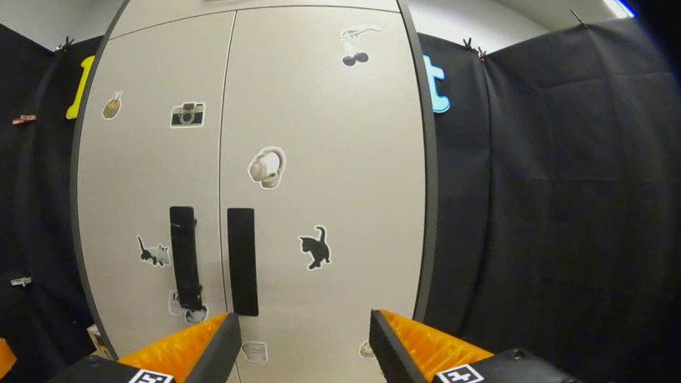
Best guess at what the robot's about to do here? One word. Opening
How far off is the cabinet at (250, 197) from whoever took this picture? Close to 291 mm.
In three-dimensional space, how far apart are pixel (381, 154) and the cabinet at (250, 197)? approx 162 mm
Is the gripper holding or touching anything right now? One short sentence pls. No, the gripper looks open and empty.
Quick one: depth of pixel (248, 349)? 298 mm or so.
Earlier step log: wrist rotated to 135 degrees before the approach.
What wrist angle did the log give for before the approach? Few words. 135 degrees
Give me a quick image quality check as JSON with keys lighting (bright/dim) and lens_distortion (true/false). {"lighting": "bright", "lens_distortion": true}
Compute the depth of pixel (356, 49) in camera coordinates. 306 mm from the camera.
